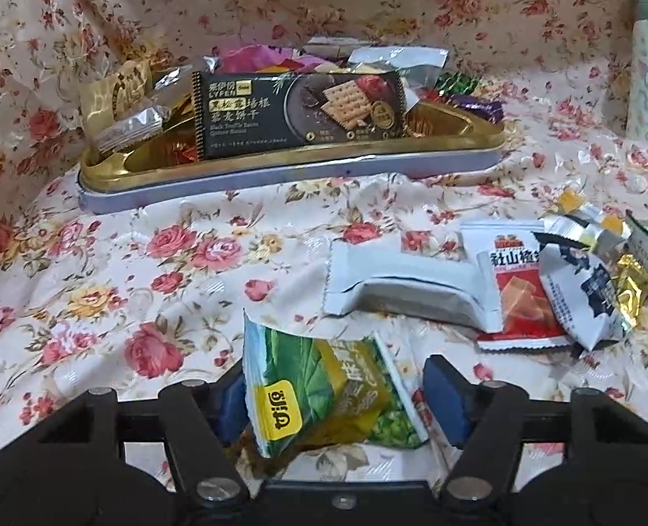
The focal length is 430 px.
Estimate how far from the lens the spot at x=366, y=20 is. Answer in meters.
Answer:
Around 0.374 meters.
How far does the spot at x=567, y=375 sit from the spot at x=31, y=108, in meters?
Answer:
Around 0.367 meters.
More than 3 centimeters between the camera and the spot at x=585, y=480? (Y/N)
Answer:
Y.
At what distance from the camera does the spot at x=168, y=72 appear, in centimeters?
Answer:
Around 32.6 centimeters.
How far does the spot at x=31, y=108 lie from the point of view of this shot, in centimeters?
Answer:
Around 23.9 centimeters.
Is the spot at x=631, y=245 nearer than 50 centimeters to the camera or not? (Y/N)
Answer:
Y.
